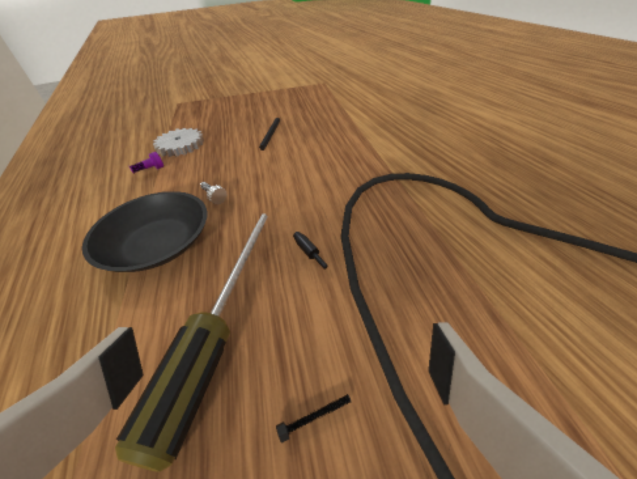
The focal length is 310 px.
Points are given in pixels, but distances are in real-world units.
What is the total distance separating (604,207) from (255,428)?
0.27m

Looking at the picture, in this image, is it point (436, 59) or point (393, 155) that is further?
point (436, 59)

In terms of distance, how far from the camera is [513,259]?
0.625 feet

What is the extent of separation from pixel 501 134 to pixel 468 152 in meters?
0.05

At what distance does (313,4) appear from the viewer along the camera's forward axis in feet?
3.26

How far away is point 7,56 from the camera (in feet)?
3.12

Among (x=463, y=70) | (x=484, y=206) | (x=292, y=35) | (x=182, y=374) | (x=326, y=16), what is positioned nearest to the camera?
(x=182, y=374)

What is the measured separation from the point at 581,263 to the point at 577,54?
483 mm

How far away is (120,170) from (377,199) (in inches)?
9.67

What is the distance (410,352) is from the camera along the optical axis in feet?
0.50

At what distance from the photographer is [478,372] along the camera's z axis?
0.273 ft

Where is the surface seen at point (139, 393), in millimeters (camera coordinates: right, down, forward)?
(-84, 72, 147)

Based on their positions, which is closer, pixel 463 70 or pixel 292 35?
pixel 463 70

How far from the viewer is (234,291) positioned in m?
0.19

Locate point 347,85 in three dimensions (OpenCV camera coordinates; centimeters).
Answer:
(4.1, -21.6, 43.3)

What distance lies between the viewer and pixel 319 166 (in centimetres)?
28.2

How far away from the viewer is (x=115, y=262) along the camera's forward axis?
0.658 ft
